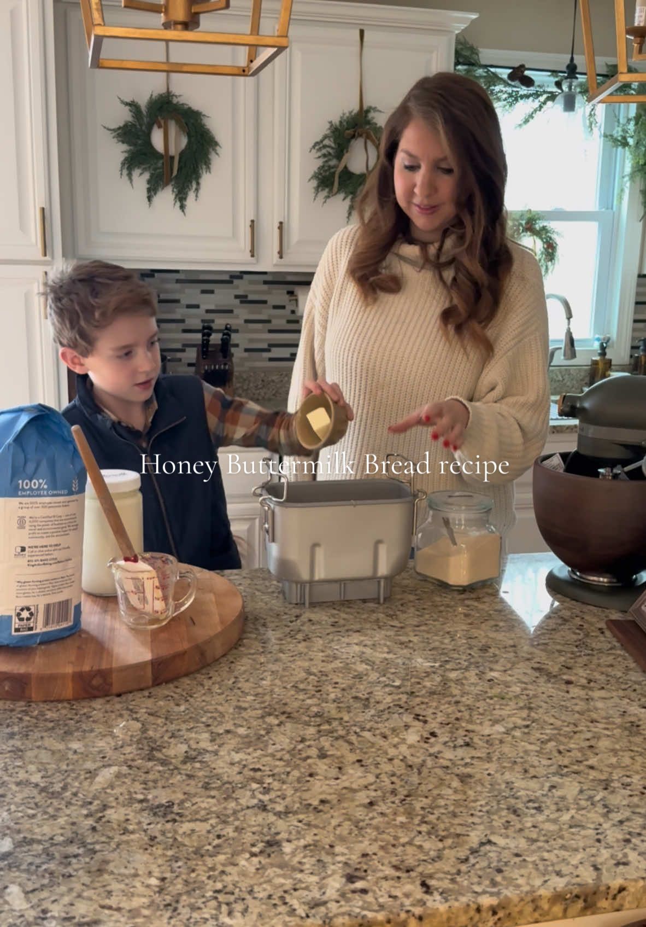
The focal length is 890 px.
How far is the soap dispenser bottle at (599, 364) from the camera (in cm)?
358.8
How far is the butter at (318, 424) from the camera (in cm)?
139.8
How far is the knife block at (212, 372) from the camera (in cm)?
325.6
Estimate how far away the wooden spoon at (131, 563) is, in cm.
110.2
